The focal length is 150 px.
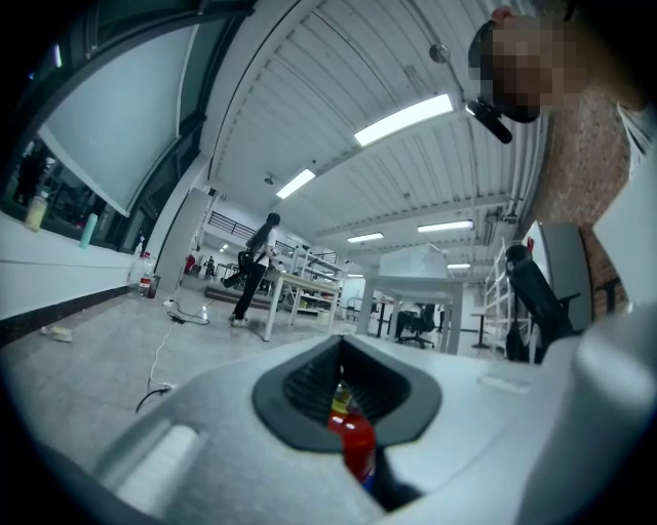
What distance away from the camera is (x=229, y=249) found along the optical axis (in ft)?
17.735

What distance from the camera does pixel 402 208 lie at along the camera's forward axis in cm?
316.0

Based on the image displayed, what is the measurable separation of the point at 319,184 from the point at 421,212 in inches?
86.48

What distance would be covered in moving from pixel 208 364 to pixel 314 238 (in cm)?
465.6

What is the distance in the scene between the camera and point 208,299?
2325 mm

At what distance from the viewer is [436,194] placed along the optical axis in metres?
2.487

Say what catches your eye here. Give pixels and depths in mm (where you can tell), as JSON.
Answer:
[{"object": "person", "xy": [257, 268], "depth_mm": 1666}, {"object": "extinguisher", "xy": [355, 449]}]

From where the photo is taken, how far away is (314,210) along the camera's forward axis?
3.921 metres

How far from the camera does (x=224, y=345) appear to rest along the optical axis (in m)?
0.978

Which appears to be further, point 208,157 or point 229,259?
point 229,259

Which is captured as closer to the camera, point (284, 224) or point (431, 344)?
point (431, 344)

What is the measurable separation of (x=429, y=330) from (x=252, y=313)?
304.9cm

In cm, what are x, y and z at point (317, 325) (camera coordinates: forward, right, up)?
(295.8, -33.5, -129.6)

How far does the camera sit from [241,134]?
1.930 m

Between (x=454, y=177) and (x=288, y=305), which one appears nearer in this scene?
(x=454, y=177)

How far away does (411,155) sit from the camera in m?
1.918

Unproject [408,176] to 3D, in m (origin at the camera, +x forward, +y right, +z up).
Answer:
(2.325, 1.257, 1.444)

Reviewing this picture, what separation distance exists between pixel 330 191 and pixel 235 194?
104.85 inches
